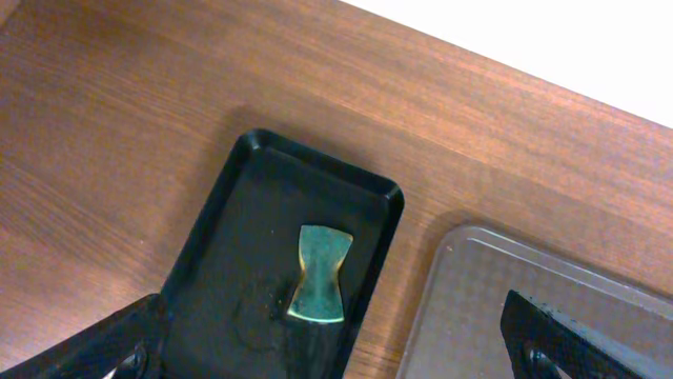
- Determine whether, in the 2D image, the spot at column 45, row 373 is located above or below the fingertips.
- below
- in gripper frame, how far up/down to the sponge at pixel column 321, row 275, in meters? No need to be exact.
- down 0.16 m
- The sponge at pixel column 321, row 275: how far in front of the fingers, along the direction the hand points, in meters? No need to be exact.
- 0.20 m
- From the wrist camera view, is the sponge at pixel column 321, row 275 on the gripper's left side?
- yep
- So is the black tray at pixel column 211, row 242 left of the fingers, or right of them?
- left
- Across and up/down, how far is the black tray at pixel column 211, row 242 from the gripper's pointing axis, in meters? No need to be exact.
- left 0.14 m and down 0.14 m
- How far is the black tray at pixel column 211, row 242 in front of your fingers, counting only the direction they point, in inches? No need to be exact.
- 9 in
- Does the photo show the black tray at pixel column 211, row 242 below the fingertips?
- nope
